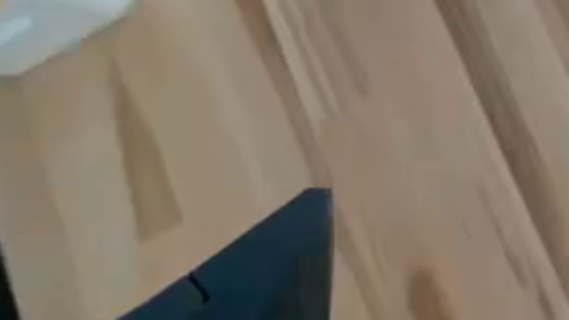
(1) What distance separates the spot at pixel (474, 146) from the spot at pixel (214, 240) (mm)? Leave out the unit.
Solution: 154
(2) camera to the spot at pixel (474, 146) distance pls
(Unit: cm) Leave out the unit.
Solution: 32.7
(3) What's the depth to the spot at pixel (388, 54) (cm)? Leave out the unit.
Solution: 34.6
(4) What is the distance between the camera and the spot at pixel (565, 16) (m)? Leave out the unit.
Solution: 0.304
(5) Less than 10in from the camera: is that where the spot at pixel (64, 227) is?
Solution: No.
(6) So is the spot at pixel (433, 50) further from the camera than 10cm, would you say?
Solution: Yes.
